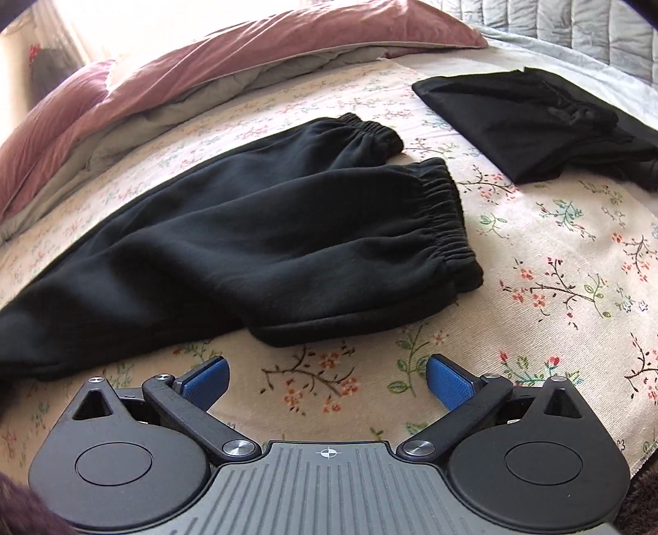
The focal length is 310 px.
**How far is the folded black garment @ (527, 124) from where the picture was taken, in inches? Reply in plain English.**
Looks like 9.0 inches.

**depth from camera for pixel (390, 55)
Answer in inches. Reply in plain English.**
Maybe 24.3 inches.

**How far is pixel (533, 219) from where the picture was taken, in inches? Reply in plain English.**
Roughly 7.8 inches.

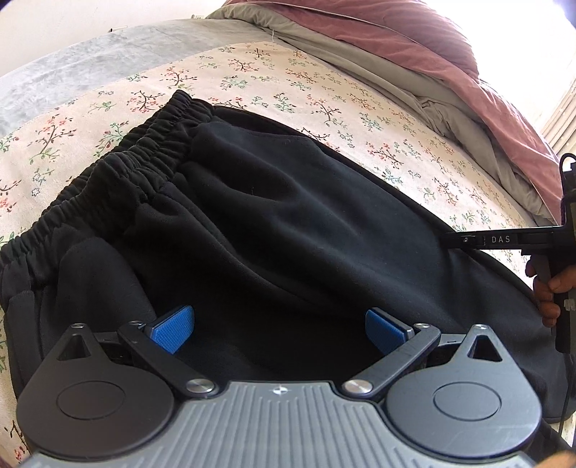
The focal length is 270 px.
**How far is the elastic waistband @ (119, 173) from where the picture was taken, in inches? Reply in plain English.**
Looks like 5.7 inches.

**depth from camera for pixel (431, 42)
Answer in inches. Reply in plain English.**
Maybe 17.4 inches.

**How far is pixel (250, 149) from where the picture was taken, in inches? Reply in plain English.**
Roughly 8.6 inches.

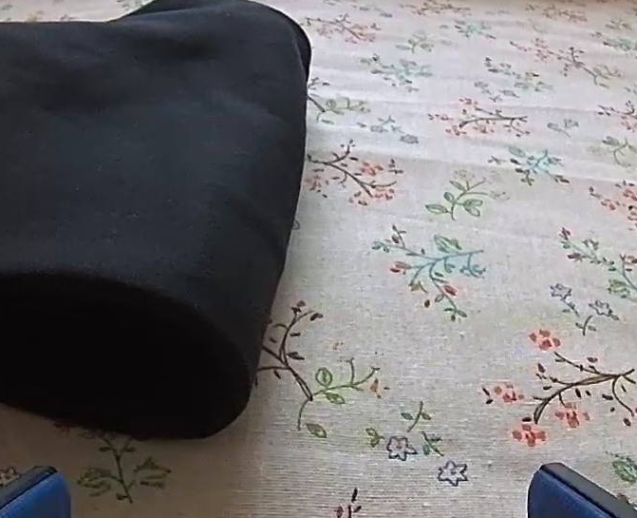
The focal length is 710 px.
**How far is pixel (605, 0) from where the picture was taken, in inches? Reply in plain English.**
Looks like 24.2 inches.

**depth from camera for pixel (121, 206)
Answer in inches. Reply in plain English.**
Maybe 8.3 inches.

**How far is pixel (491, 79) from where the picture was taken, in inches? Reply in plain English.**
Roughly 17.5 inches.

